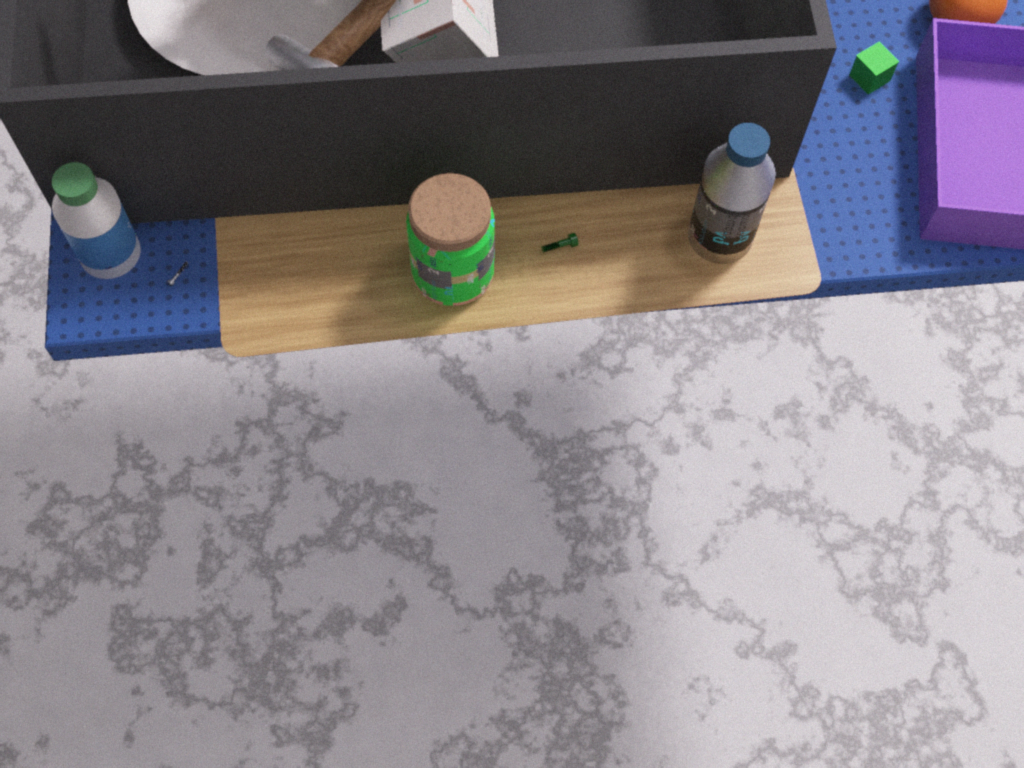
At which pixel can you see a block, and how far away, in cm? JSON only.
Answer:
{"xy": [873, 68], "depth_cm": 114.2}

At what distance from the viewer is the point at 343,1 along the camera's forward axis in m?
1.18

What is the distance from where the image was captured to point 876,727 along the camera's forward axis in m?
1.84

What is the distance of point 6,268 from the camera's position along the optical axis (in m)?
2.12

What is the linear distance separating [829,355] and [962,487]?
10.90 inches

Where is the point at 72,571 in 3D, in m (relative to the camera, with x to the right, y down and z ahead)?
(-0.624, 0.266, 1.916)

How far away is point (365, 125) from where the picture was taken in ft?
3.30

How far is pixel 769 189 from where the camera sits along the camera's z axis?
1011mm

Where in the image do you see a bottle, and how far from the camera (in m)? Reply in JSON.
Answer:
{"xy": [732, 196], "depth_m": 1.005}

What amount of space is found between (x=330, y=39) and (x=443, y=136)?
144 millimetres

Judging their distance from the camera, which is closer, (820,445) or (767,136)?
(767,136)

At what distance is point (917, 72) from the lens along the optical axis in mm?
1171

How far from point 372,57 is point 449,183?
0.23m

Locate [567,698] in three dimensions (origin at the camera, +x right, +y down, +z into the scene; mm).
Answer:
(76, 432, 1853)

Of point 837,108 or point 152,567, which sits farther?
point 152,567

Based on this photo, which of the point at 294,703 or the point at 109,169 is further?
the point at 294,703

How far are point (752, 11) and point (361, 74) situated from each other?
386 millimetres

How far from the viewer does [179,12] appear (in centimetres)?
117.8

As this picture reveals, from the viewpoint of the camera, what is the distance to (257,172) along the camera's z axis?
41.33 inches
